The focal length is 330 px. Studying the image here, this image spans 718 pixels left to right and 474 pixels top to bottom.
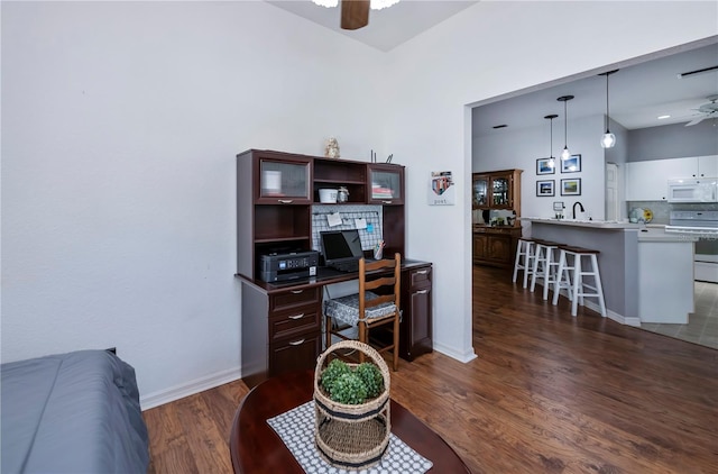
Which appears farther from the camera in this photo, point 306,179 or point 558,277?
point 558,277

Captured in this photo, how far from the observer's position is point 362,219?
3365 mm

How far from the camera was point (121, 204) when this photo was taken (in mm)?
2141

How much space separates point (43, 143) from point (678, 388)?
4.52 m

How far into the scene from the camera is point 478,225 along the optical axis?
7.25m

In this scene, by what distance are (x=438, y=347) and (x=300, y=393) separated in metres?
1.95

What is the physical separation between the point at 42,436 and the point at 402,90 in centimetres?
355

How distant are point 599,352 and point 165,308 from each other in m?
3.71

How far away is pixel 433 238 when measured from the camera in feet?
10.5

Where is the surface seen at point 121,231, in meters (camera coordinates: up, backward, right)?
(0.03, -2.14, -1.54)

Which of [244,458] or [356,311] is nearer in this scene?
[244,458]

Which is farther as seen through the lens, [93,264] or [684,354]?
[684,354]

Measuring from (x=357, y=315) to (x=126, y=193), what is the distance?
1.80m

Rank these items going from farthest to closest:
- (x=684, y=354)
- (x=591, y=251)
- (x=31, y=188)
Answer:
(x=591, y=251), (x=684, y=354), (x=31, y=188)

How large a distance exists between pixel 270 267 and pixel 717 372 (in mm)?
3619

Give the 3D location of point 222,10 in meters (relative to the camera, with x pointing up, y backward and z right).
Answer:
(1.72, -2.51, -1.04)

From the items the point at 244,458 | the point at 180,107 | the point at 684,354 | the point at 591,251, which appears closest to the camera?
the point at 244,458

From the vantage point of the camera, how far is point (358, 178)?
3193mm

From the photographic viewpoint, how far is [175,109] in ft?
7.64

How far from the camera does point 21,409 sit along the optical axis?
4.07 feet

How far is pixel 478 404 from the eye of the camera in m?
2.28

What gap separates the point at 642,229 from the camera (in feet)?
13.5

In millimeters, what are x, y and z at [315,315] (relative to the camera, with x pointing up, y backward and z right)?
(-577, -2443, -320)
